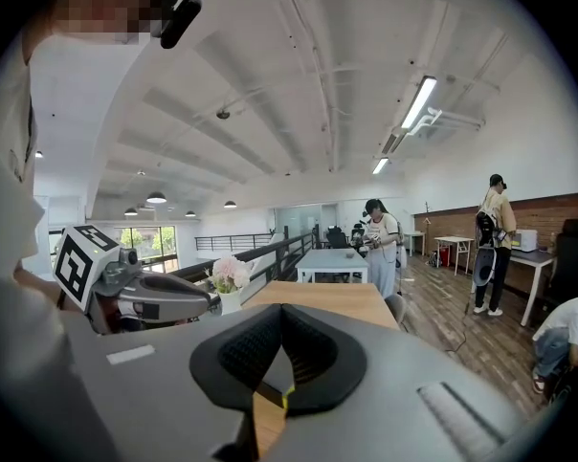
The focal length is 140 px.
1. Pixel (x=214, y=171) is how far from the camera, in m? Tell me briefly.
4.62 m from the camera.
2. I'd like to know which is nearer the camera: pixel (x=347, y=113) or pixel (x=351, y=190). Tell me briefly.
I'd say pixel (x=347, y=113).
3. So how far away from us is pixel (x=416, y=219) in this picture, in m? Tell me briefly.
It's roughly 4.32 m from the lens.
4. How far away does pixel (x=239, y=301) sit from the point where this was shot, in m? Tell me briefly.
Pixel (x=239, y=301) sits about 0.38 m away.
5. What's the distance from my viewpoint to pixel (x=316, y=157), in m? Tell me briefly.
Its depth is about 4.59 m.
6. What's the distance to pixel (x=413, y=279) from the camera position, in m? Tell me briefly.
Its depth is about 2.36 m.
